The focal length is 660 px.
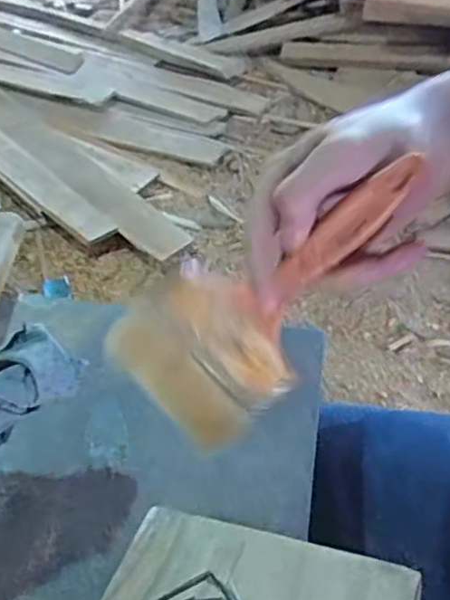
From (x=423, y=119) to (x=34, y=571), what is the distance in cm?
31.9

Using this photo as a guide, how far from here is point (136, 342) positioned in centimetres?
36.7

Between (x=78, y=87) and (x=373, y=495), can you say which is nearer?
(x=373, y=495)

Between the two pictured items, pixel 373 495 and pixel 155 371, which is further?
pixel 373 495

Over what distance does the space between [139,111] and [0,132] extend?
46.1 cm

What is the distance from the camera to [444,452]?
45.2cm

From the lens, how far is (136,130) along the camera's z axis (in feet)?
7.044

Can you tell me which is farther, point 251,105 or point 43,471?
point 251,105

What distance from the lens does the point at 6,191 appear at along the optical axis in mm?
1883

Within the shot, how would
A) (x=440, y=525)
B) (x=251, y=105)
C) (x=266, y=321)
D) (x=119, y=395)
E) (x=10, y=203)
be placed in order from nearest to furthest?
(x=266, y=321)
(x=440, y=525)
(x=119, y=395)
(x=10, y=203)
(x=251, y=105)

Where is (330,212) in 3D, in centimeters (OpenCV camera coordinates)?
(5.2, -4.3, 32.7)

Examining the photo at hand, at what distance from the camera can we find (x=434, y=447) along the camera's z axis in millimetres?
456

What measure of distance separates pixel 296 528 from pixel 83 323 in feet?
0.723

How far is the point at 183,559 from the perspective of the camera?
1.099 ft

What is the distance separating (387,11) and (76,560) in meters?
2.049

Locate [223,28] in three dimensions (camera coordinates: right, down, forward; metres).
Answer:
(-0.008, -1.015, 2.481)

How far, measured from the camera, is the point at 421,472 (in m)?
0.441

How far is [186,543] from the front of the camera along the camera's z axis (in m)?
0.341

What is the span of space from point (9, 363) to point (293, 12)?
236.1cm

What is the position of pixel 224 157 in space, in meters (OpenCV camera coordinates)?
(-0.004, -0.445, 2.075)

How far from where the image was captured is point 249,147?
2.131 meters

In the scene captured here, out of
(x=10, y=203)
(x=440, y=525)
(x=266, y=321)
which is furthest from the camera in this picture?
(x=10, y=203)

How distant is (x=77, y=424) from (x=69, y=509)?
0.191 ft
